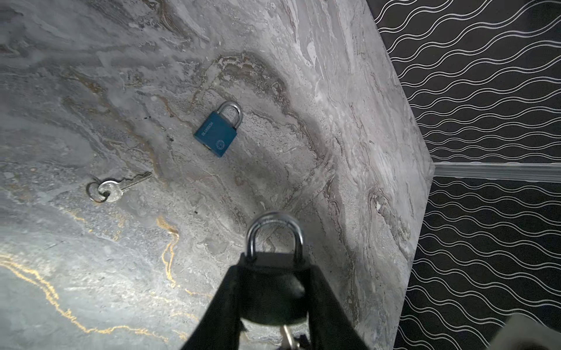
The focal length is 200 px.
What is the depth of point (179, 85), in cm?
20.9
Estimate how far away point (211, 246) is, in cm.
23.3
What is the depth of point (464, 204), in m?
0.648
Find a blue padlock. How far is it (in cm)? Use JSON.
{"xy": [217, 133], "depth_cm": 22.1}
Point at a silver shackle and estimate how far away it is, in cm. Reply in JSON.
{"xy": [289, 220], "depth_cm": 8.5}
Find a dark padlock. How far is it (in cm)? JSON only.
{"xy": [273, 274], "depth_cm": 8.0}
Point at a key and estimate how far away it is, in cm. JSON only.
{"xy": [110, 186], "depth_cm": 17.6}
